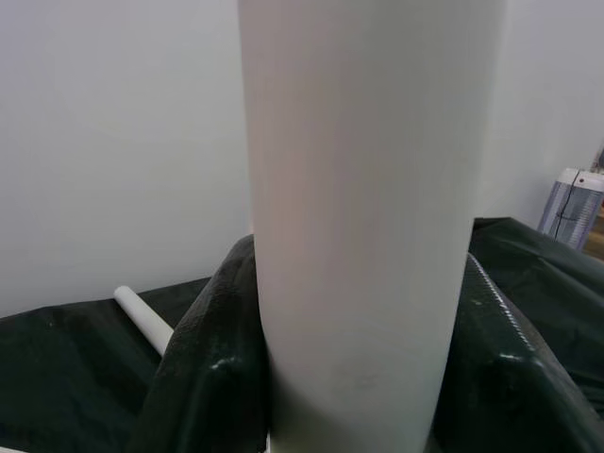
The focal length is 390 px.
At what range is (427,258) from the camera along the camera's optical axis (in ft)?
0.172

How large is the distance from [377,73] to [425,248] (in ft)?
0.079

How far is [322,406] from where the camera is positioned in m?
0.057

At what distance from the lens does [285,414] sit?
6.2cm

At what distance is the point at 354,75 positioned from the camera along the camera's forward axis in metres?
0.051

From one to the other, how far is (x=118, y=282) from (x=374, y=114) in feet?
2.013

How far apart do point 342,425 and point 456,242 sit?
0.032m

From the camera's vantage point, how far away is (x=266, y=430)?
0.063m

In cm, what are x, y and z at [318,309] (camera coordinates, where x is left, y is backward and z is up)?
(-0.1, -5.3, -1.2)

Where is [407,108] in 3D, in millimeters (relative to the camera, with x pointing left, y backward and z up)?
(-13, -51, 16)

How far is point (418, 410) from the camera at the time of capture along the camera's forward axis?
59 millimetres

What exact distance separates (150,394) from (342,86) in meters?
0.050

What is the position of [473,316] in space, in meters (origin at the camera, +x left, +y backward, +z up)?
(-0.025, -0.059, -0.014)

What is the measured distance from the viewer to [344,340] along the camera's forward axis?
53mm

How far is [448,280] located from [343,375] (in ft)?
0.066

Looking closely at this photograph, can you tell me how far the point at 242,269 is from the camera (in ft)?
0.226

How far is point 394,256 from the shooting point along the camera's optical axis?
51 mm
